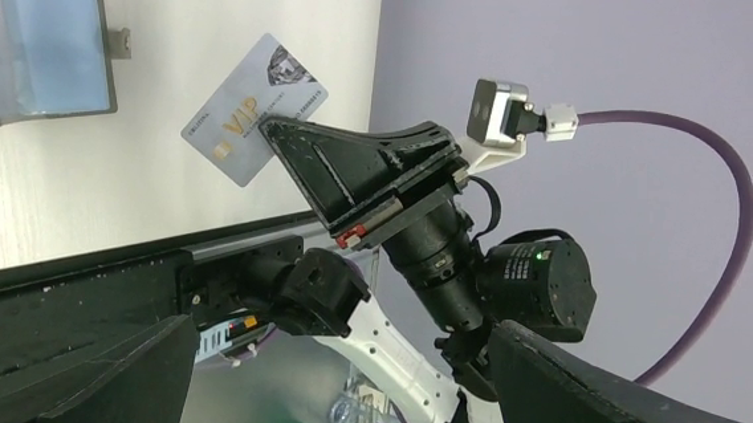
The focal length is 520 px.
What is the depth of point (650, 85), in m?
0.599
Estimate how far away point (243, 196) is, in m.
0.584
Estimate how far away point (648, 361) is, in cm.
67.5
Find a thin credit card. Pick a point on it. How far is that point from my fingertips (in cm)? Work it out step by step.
Where the fingertips would meet: pixel (338, 333), depth ≈ 14.9 cm
Thin credit card: pixel (268, 85), depth ≈ 32.5 cm
Forward = object depth - fingertip depth = 32.5 - 14.9 = 17.6 cm
Right of the fingertips ≈ -4.3 cm
Down from the fingertips ≈ -13.3 cm
Total distance = sqrt(forward^2 + right^2 + down^2) = sqrt(17.6^2 + (-4.3)^2 + (-13.3)^2) = 22.5 cm
